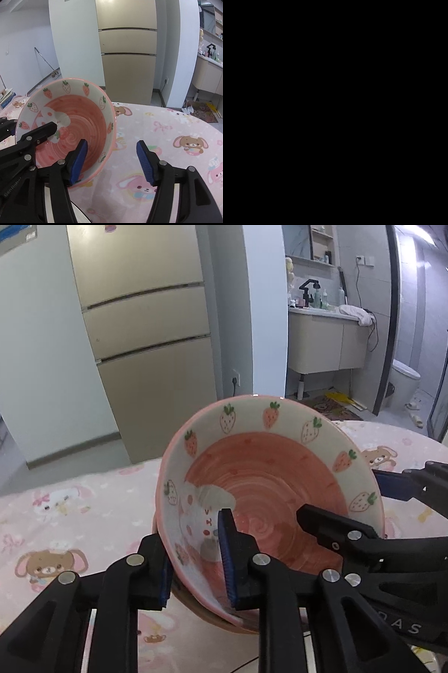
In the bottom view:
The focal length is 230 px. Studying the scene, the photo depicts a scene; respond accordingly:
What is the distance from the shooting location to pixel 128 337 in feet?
2.640

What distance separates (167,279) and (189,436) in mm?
938

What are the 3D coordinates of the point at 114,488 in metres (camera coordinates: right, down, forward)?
(-0.126, 0.046, 0.242)

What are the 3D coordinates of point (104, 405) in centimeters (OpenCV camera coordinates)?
(-82.0, -31.2, 141.4)

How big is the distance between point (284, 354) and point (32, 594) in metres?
1.410

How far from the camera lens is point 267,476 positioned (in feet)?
0.485

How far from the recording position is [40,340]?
0.962 meters

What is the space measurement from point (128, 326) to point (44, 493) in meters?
0.794

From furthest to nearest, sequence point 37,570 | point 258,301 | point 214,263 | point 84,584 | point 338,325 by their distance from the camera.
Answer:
point 338,325, point 214,263, point 258,301, point 37,570, point 84,584

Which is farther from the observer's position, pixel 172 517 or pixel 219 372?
pixel 219 372

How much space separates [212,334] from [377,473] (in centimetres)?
154.0

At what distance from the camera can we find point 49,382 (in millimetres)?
1139

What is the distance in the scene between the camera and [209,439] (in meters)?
0.120

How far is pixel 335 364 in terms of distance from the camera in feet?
4.631

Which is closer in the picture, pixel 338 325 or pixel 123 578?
pixel 123 578

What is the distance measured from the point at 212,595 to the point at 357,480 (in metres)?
0.102

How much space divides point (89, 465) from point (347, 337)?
1.993 metres

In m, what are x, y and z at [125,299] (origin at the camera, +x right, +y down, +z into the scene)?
(-0.370, -0.598, 0.704)

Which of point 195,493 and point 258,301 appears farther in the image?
point 258,301

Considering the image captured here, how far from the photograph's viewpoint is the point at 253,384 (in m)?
1.280

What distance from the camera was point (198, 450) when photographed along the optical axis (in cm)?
11.6

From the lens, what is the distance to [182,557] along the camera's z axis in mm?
82

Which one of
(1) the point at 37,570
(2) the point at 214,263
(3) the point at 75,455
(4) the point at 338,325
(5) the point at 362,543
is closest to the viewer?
(5) the point at 362,543
